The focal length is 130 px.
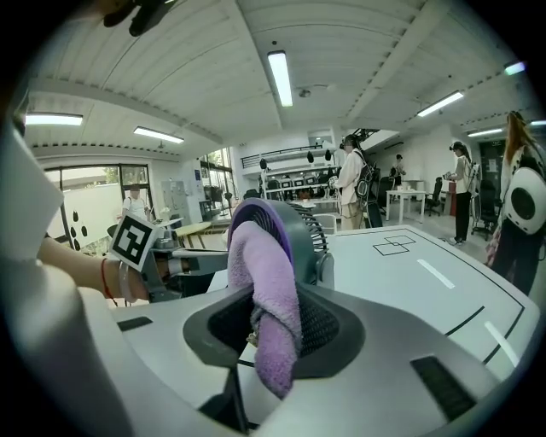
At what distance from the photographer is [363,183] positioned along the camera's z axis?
118.8cm

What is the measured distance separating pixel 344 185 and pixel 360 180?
0.621ft

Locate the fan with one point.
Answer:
(299, 226)

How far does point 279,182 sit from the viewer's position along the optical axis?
3.219m

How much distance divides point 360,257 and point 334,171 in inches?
118.72

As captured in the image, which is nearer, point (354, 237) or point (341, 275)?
point (341, 275)

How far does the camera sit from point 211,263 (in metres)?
0.160

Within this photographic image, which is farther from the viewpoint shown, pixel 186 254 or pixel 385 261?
pixel 385 261

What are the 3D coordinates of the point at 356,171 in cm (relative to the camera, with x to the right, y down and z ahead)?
(86.9, -52.0, 121.4)

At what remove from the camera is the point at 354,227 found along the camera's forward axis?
141.5 cm

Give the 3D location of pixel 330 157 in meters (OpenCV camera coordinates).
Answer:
(1.254, -1.415, 2.655)

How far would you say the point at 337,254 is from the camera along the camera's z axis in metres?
0.355

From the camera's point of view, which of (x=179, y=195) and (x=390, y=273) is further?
(x=179, y=195)

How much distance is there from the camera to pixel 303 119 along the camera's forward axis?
299.4 centimetres

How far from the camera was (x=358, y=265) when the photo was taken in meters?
0.290

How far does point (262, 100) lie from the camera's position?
201.7 centimetres

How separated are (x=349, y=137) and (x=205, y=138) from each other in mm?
3451

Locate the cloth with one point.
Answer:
[268,282]

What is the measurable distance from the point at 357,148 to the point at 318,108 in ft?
7.391
